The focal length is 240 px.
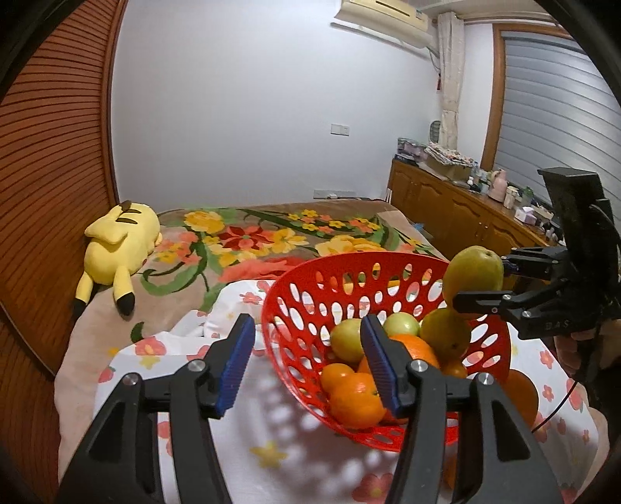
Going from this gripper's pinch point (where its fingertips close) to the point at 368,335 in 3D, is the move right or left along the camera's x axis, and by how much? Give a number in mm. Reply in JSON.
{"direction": "right", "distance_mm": 29}

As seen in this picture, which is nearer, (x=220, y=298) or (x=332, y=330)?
(x=332, y=330)

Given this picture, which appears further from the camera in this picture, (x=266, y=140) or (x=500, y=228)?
(x=266, y=140)

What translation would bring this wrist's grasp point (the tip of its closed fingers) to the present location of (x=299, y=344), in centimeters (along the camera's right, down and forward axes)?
(-0.9, 4.9, 8.8)

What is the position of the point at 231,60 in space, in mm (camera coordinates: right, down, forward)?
(-566, -1445, 1236)

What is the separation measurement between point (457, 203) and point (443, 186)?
0.628 ft

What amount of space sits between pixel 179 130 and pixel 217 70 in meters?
0.55

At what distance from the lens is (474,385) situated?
6.1 centimetres

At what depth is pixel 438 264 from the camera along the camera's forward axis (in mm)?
267

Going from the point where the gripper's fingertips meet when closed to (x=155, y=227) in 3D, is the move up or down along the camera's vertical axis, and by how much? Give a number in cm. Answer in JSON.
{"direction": "up", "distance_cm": 15.2}

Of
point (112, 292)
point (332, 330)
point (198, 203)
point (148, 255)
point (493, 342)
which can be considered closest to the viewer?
point (493, 342)

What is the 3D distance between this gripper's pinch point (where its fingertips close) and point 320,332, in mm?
135

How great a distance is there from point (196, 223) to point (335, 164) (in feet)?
4.55

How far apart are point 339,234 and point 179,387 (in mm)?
1072

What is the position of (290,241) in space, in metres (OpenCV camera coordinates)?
(-0.075, -0.067, 1.013)

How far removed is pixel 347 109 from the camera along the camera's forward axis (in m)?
1.71

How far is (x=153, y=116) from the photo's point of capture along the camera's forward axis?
1282 mm

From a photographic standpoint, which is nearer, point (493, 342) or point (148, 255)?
point (493, 342)

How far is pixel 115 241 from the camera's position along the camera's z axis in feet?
1.78

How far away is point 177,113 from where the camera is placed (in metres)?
1.35

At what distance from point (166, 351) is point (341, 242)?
0.86 meters

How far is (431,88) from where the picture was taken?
1.69 meters

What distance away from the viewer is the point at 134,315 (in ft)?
1.68

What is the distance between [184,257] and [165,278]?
0.15 metres

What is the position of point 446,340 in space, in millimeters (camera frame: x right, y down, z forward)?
(131, 80, 191)

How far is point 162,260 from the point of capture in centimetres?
74.5

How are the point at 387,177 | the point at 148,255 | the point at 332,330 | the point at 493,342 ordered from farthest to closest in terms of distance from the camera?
the point at 387,177, the point at 148,255, the point at 332,330, the point at 493,342
